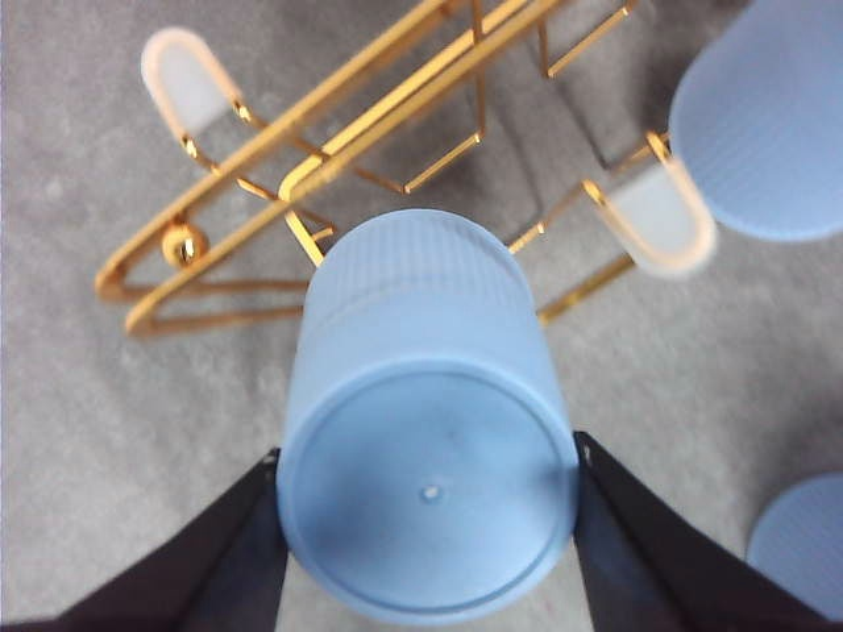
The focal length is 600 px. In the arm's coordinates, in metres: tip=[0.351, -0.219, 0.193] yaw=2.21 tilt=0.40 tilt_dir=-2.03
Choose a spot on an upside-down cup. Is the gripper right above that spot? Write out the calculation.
Upside-down cup: pixel (428, 481)
Going straight down, the gripper lands at: (436, 460)
Error right in the image ≈ 0.001 m
Error up in the image ≈ 0.000 m
Image right, in the arm's axes = (cos(yaw), sin(yaw)) = (cos(2.21), sin(2.21)) = (-0.597, 0.803)
Image up, in the arm's axes = (-sin(yaw), cos(yaw)) = (-0.803, -0.597)
Move = error right · image right + error up · image up = 0.001 · (-0.597, 0.803) + 0.000 · (-0.803, -0.597) = (-0.001, 0.001) m
Goal = tip + move = (0.351, -0.219) + (-0.001, 0.001) = (0.350, -0.218) m
Length of the move = √((-0.001)² + 0.001²) = 0.001 m
Lined up (within 0.02 m)? 0.001 < 0.02, so yes
